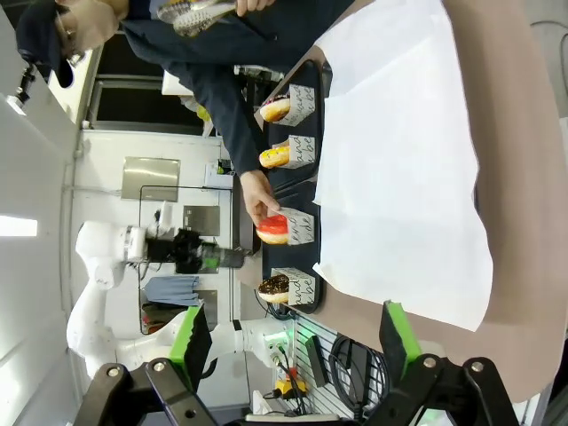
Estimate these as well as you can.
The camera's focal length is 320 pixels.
the surface at column 224, row 396 ↔ the surface at column 406, row 303 distance ... 325.8 centimetres
the surface at column 406, row 303 depth from viewpoint ... 36.3 centimetres
the surface at column 224, row 396 or the surface at column 430, row 120 in front ... The surface at column 430, row 120
camera depth of the surface at column 347, row 36 ... 46.2 centimetres
the surface at column 116, row 169/the surface at column 489, row 221 farther from lens ... The surface at column 116, row 169
the surface at column 37, row 196 depth estimate ... 216.7 centimetres
